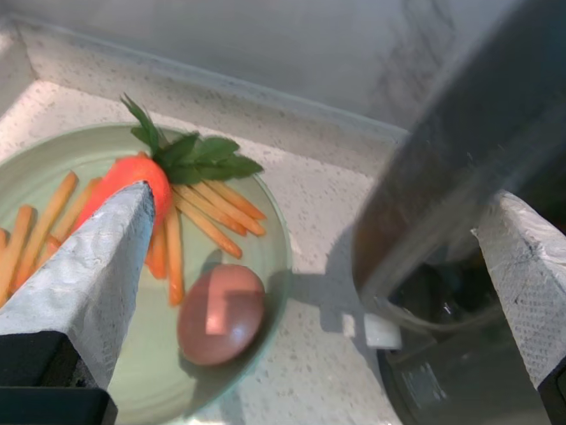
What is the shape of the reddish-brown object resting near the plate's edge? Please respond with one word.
Oval
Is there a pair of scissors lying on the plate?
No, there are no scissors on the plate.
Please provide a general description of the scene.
A plate holding orange sticks, a bright red-orange item with green leaves, and a smooth rounded object rests on a pale speckled surface. A large, dark, glossy object stands to the right, and two gripper fingers wrapped in silvery material extend in from the sides. A grey wall-like surface is visible in the background.
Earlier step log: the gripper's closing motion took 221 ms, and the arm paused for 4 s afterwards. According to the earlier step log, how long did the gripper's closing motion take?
It took 221 ms.
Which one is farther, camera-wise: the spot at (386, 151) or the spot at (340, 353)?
The spot at (386, 151) is further away.
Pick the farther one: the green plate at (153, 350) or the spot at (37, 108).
Probably the spot at (37, 108).
